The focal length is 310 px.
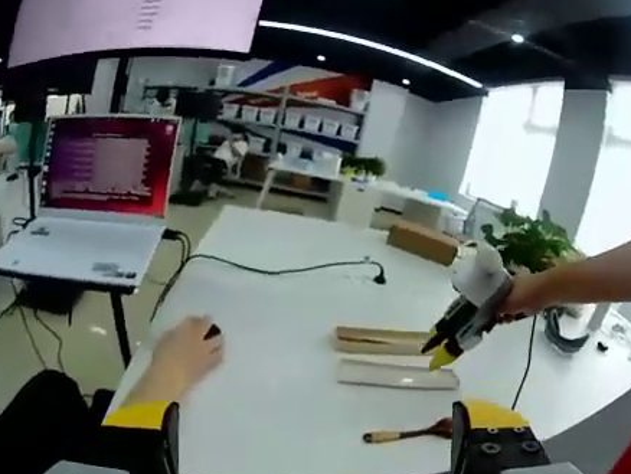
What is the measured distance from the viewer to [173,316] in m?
0.526

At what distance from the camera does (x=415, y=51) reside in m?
4.079

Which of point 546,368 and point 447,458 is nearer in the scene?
point 447,458

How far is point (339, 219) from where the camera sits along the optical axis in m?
3.354

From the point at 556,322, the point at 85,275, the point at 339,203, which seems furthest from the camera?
the point at 339,203

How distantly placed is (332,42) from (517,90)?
335.6 cm

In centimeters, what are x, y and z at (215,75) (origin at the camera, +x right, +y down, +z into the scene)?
(-206.3, -335.8, 542.6)

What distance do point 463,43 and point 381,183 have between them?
7.829 ft

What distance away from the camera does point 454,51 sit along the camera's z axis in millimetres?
3557

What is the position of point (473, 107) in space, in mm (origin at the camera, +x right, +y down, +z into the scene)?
(2658, -2291, 4394)

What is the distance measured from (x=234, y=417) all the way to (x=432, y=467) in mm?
287

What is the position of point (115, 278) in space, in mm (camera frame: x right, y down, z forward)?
(-318, 59, 407)

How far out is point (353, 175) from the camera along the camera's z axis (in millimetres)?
3625

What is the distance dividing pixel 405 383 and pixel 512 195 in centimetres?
371.2

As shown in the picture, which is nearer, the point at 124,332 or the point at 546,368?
the point at 546,368

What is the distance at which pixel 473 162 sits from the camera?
426.9 cm

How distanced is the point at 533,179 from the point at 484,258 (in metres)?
3.532

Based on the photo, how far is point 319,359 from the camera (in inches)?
19.93

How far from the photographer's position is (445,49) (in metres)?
3.659

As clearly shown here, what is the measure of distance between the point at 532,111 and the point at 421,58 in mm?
1827

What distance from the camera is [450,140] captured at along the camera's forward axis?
5.076 m

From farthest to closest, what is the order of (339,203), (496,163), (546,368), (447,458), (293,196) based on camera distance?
(293,196)
(496,163)
(339,203)
(546,368)
(447,458)

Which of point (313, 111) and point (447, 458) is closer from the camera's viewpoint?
point (447, 458)
